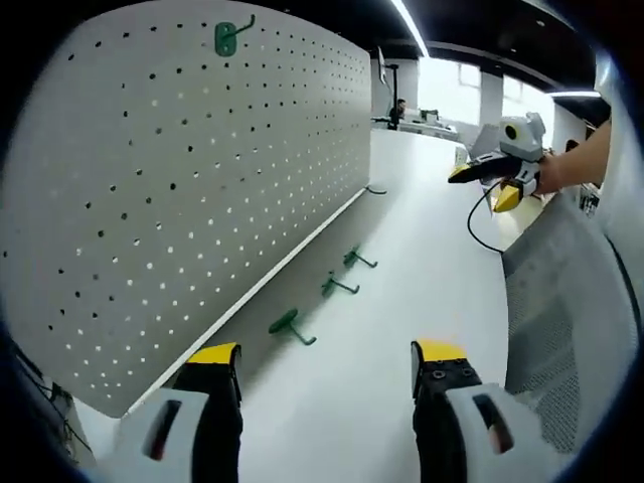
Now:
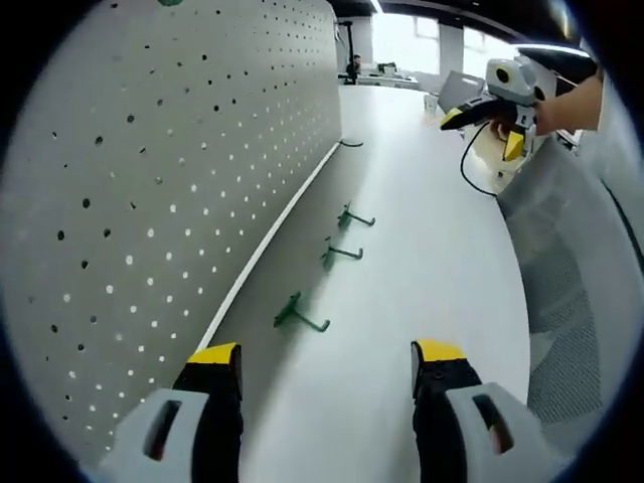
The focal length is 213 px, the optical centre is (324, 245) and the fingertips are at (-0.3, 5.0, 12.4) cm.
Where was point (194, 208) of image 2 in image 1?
[208, 238]
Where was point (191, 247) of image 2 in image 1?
[201, 267]
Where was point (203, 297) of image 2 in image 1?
[204, 309]
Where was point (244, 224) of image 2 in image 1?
[250, 258]
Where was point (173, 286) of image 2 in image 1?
[180, 294]
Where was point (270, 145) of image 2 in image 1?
[296, 186]
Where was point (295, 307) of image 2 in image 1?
[291, 321]
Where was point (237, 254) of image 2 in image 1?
[241, 281]
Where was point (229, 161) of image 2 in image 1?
[246, 202]
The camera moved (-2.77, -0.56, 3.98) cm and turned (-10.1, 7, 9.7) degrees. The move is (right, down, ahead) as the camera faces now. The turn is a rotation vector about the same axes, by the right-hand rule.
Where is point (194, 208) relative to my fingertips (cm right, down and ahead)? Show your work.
Same point in image 1: (208, 238)
Lens distortion: too large to triangulate
Depth by eye ≈ 15.0 cm
Right of the camera ≈ -10.7 cm
Down from the camera ≈ -3.0 cm
Offset = (right, down, depth) - fingertips = (-10.7, -3.0, 15.0) - (-0.3, 5.0, 12.4) = (-10.4, -8.0, 2.6) cm
If I closed now, would that point be between the fingertips? no
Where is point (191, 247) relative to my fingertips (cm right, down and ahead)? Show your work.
Same point in image 1: (201, 267)
Lens distortion: too large to triangulate
Depth by eye ≈ 15.5 cm
Right of the camera ≈ -11.2 cm
Down from the camera ≈ 0.1 cm
Offset = (right, down, depth) - fingertips = (-11.2, 0.1, 15.5) - (-0.3, 5.0, 12.4) = (-10.9, -4.9, 3.1) cm
If I closed now, would that point be between the fingertips? no
